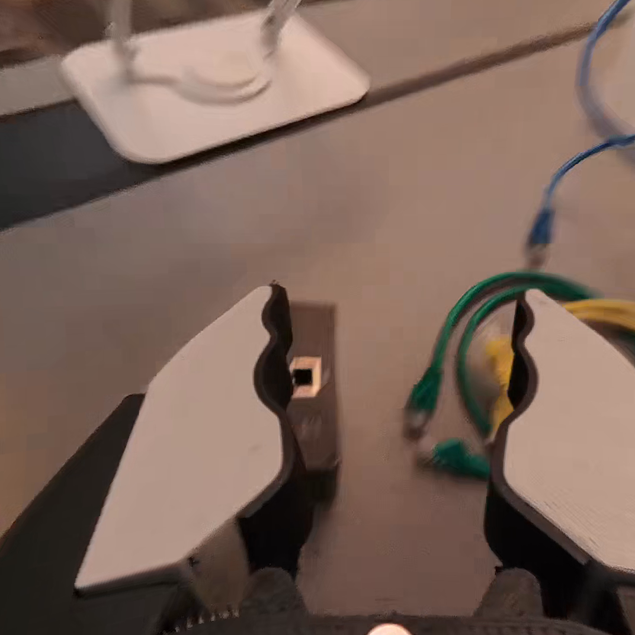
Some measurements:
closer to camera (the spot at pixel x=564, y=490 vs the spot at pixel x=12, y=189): spot at pixel x=564, y=490
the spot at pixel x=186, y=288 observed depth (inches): 12.9
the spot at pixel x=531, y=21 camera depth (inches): 21.4
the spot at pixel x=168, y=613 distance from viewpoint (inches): 2.4
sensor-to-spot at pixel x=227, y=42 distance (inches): 18.7
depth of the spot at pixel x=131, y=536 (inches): 2.8
